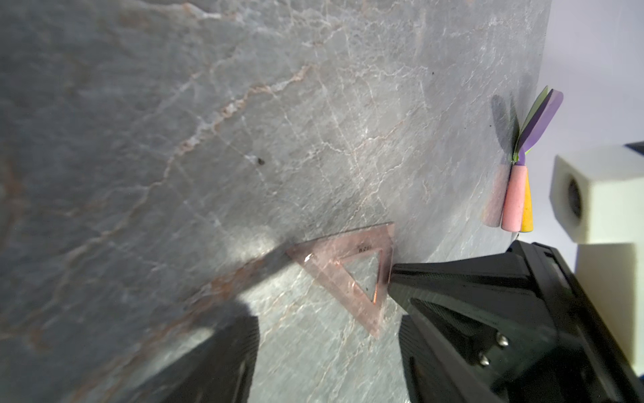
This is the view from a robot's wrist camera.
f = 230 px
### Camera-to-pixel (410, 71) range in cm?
13.8 cm.

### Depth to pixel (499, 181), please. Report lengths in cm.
32.6 cm.

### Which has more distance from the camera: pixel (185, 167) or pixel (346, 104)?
Pixel (346, 104).

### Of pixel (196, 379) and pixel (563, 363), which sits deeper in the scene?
Pixel (563, 363).

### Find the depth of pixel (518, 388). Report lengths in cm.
10.7 cm.

